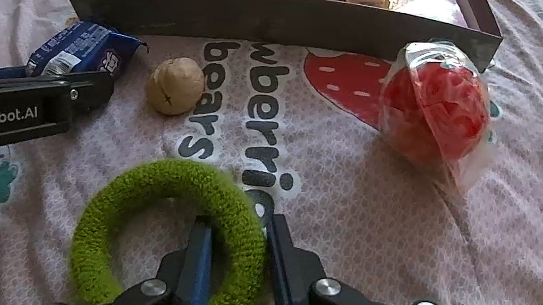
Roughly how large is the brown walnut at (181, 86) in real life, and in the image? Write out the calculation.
Physical span ≈ 3.2 cm
Opposite edges: (146, 86), (204, 86)
Apparent span = 204 − 146 = 58 px
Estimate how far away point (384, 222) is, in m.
0.123
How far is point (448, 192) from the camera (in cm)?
12.5
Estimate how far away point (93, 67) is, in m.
0.170
